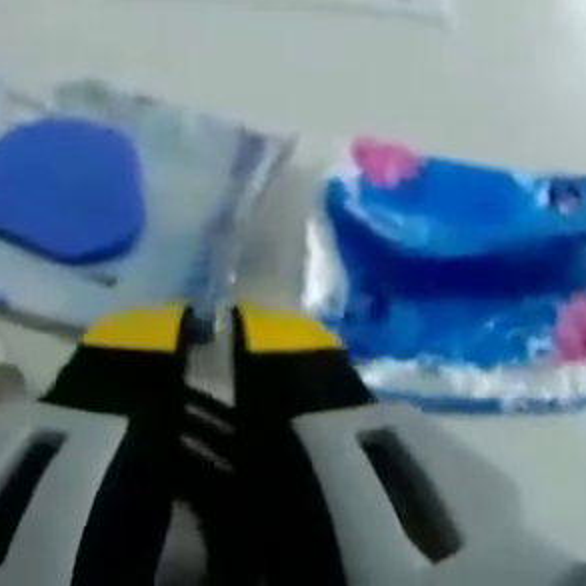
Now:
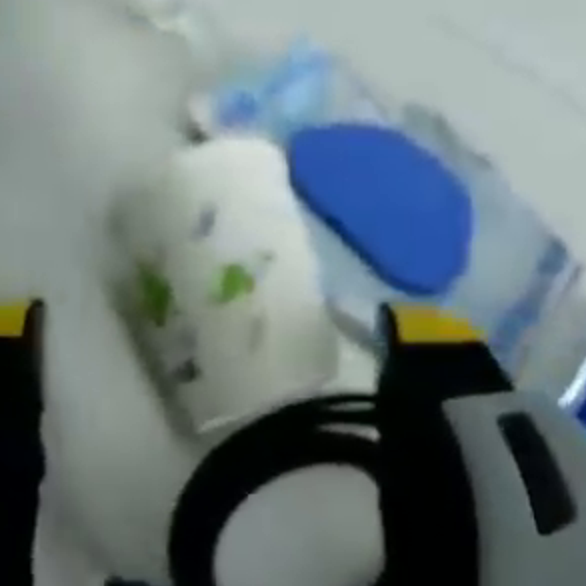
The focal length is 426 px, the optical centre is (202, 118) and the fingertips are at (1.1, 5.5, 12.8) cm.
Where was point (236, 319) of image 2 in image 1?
out of view
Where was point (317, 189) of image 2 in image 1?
out of view
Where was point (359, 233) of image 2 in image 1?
[23, 230]
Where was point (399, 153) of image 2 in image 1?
[55, 135]
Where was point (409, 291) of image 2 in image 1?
[87, 261]
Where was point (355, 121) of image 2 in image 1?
[13, 127]
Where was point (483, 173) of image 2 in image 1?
[146, 112]
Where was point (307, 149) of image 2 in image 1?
out of view
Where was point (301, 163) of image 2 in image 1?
out of view
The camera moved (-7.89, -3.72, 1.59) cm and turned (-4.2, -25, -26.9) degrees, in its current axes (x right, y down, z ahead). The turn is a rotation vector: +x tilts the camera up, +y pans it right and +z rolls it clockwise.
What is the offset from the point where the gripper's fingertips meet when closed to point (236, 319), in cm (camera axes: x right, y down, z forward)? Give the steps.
Same point in image 1: out of view, so can't triangulate
Depth: about 10.3 cm
Right of the camera: about 0.9 cm
Down from the camera: about 5.3 cm
From the fingertips = (right, down, depth) - fingertips = (0.9, 5.3, 10.3) - (1.1, 5.5, 12.8) = (-0.2, -0.2, -2.5) cm
Would the fingertips close on that exact spot? yes
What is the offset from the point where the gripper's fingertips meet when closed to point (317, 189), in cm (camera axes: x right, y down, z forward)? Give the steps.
Same point in image 1: out of view, so can't triangulate
Depth: about 19.1 cm
Right of the camera: about 5.3 cm
Down from the camera: about 3.3 cm
From the fingertips = (right, down, depth) - fingertips = (5.3, 3.3, 19.1) - (1.1, 5.5, 12.8) = (4.2, -2.2, 6.3) cm
Would the fingertips close on that exact spot? no
